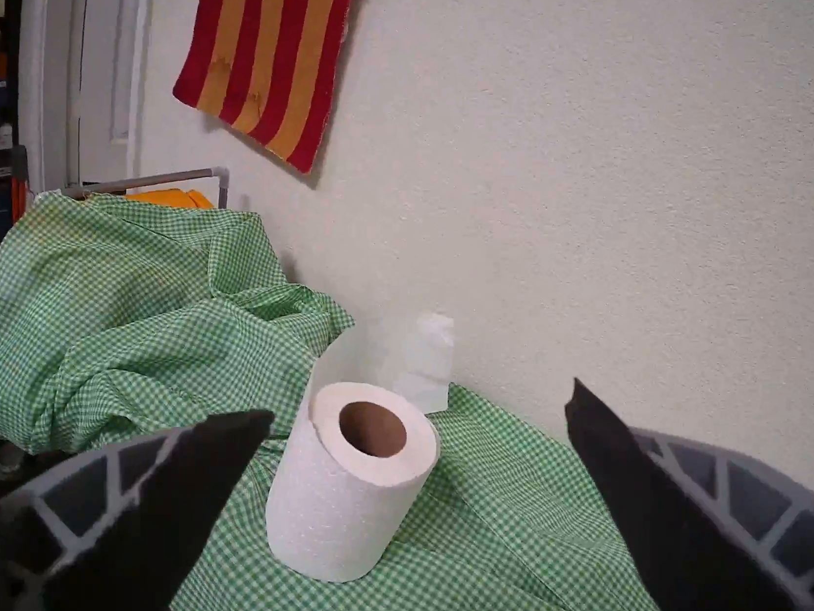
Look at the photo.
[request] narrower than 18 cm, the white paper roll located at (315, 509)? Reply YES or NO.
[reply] YES
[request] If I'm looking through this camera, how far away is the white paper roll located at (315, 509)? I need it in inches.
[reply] 10.7 in, roughly.
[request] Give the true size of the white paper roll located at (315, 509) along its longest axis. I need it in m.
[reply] About 0.131 m.
